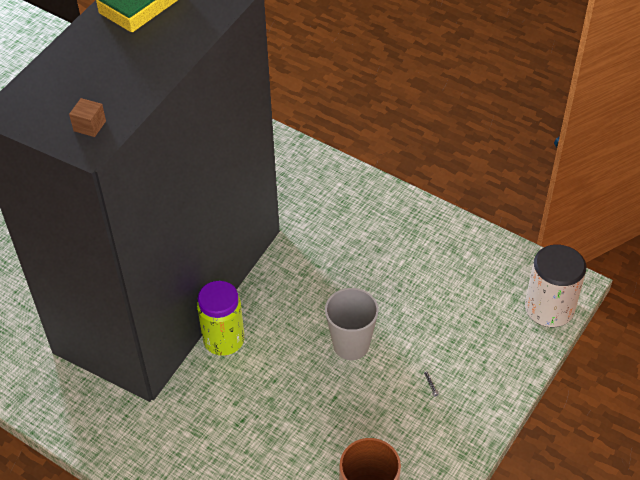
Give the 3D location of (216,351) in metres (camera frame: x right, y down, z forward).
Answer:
(-0.149, 0.160, 1.627)

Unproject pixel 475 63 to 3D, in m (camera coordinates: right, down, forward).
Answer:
(0.431, -0.489, 3.132)

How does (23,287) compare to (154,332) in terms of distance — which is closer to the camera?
(154,332)

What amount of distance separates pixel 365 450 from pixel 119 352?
357mm

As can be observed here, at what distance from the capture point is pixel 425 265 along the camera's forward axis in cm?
173.9

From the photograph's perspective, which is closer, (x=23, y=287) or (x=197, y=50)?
(x=197, y=50)

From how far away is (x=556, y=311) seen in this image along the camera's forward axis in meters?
1.626

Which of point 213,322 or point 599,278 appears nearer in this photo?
point 213,322

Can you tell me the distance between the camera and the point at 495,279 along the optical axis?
1720mm

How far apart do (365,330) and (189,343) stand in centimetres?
26.1

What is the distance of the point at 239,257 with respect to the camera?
1.677 m

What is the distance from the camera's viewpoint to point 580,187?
241.2 cm

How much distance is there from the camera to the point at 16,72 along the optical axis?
2.028 metres

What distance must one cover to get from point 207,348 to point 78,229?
0.369 m

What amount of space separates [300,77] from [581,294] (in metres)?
1.568

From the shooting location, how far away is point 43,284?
1.491 meters

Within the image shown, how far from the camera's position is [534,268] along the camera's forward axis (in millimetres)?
1600
